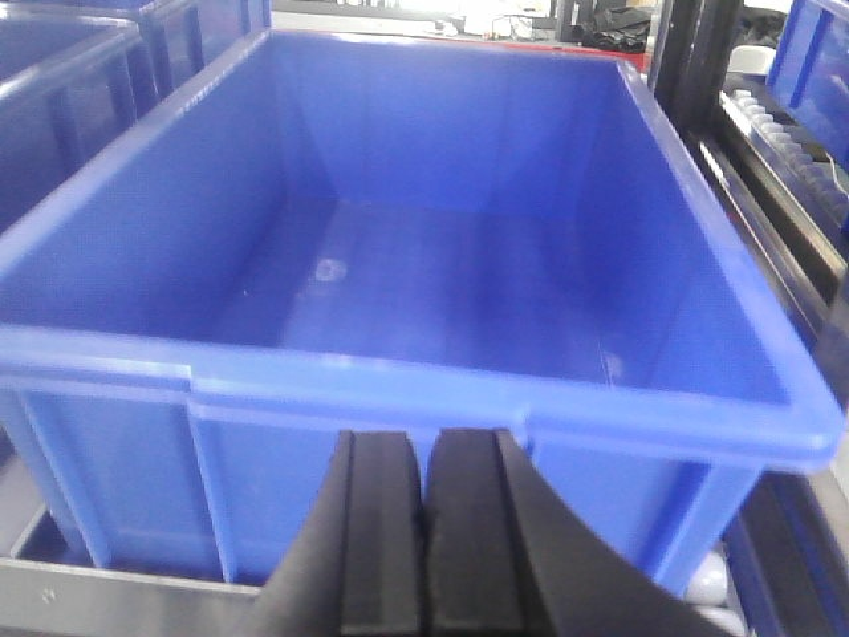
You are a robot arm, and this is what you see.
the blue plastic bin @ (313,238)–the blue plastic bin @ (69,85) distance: 9 in.
